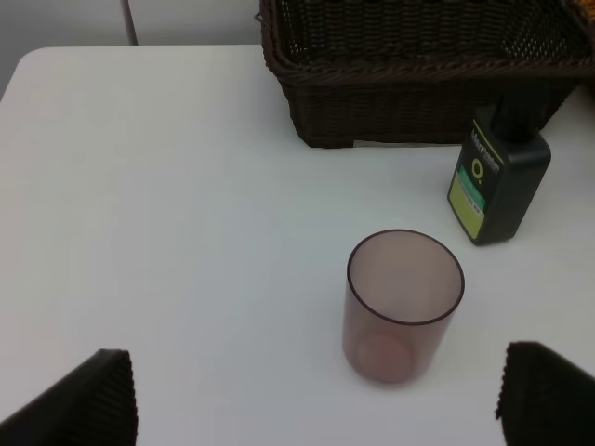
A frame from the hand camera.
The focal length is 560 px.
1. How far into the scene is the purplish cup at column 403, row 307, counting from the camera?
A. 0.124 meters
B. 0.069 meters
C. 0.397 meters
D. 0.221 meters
C.
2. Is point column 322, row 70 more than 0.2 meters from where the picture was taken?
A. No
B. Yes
B.
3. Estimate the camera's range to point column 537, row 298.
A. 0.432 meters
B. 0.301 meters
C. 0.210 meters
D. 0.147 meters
A.
